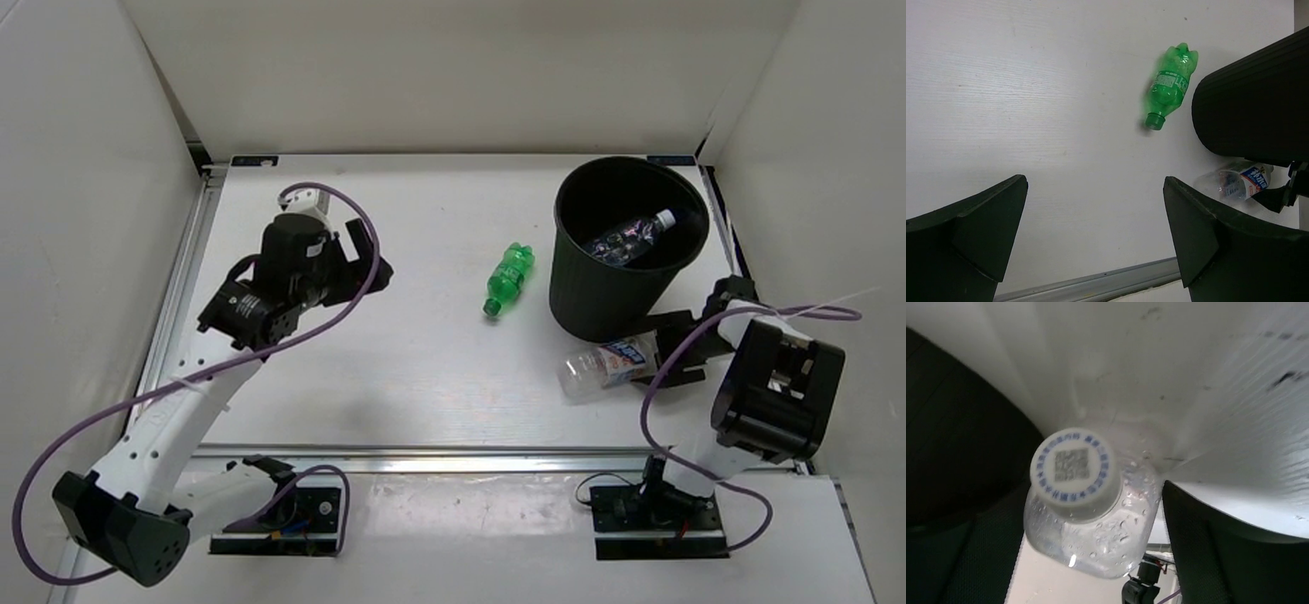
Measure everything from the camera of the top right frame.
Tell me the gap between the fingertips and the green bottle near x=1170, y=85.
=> 0.315 meters
